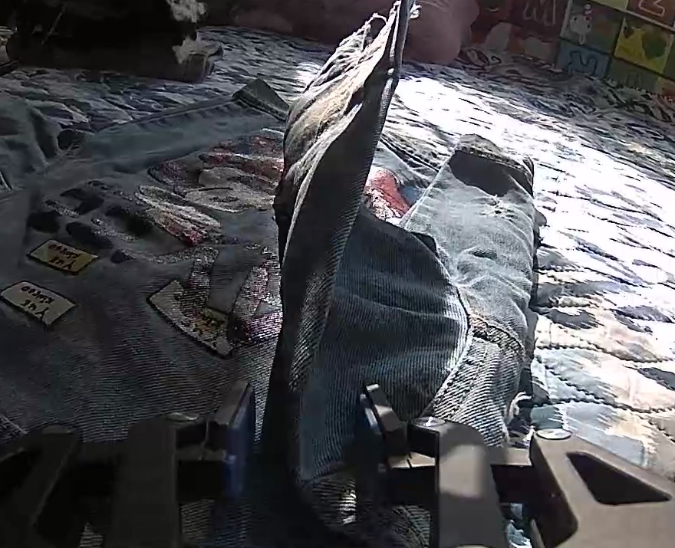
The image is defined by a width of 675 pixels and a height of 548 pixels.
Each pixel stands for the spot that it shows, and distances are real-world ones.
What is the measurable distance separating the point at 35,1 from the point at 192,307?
1.883 feet

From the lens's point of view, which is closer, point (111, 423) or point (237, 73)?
point (111, 423)

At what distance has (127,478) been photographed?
7.3 centimetres

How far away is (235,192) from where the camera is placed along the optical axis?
1.029 feet

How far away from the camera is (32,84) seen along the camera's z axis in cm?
47.6

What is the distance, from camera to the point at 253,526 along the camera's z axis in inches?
4.82

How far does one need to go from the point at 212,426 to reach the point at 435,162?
0.388 meters

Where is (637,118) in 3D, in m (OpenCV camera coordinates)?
(0.834, -0.421, 1.387)

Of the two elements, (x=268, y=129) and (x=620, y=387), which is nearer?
(x=620, y=387)

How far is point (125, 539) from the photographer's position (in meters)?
0.060

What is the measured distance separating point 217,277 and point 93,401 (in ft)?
0.249

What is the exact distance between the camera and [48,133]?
0.332 meters

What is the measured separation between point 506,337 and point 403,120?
42.4 cm

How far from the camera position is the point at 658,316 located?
302 millimetres

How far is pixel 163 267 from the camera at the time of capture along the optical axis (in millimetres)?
214

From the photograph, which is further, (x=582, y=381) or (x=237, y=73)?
(x=237, y=73)

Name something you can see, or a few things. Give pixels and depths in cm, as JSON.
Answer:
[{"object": "denim jacket", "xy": [129, 264], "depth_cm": 21.0}]

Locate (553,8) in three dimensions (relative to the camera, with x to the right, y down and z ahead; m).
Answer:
(0.688, -0.824, 1.569)
